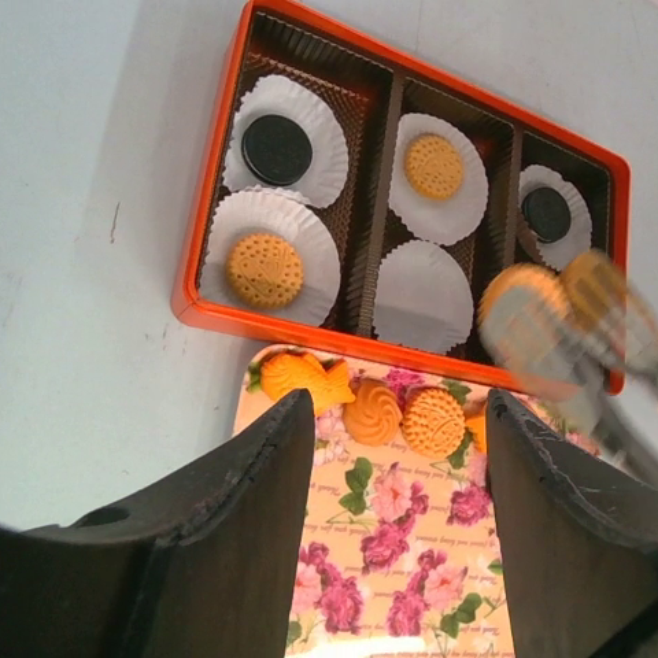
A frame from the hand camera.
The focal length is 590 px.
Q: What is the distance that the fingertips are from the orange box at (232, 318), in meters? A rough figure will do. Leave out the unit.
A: 0.20
